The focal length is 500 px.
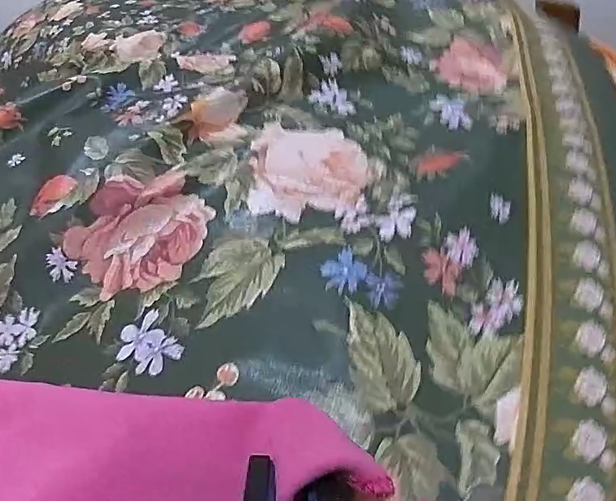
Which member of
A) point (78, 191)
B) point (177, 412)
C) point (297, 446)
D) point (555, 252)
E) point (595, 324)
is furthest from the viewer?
point (78, 191)

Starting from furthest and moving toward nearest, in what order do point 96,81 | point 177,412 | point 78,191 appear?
point 96,81, point 78,191, point 177,412

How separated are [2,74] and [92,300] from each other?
0.500 metres

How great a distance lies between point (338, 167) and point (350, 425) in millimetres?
118

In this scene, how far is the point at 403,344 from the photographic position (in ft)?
0.500

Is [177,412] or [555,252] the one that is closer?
[177,412]

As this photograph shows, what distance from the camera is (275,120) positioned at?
0.782 ft

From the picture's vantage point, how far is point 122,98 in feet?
0.920

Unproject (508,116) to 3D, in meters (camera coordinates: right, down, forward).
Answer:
(0.104, -0.074, 0.244)

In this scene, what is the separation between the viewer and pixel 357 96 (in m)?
0.265

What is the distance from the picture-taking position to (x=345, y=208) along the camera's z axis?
198mm

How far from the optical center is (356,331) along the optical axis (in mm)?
154

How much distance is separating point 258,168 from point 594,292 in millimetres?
144

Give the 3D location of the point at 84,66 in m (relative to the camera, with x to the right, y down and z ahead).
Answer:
(-0.221, -0.199, 0.457)

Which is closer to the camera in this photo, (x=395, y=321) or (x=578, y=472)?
(x=578, y=472)

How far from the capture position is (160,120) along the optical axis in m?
0.249

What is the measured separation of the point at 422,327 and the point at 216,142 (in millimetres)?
127

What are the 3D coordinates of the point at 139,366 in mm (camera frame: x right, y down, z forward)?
(-56, 38, 158)

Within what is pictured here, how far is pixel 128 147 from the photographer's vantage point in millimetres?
241

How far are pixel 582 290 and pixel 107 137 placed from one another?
0.767 feet

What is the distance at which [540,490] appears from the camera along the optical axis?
118 millimetres

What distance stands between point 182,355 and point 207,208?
71 mm

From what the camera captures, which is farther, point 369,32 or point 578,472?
point 369,32
